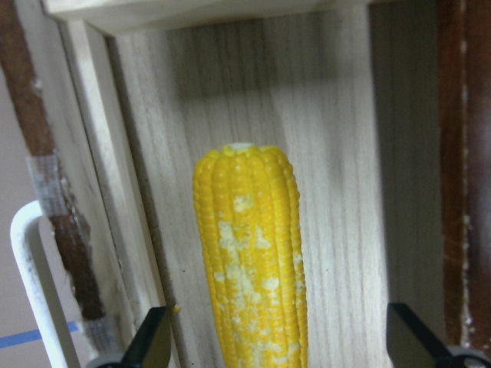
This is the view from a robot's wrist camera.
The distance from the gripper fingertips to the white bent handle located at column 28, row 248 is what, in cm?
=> Roughly 11.3 centimetres
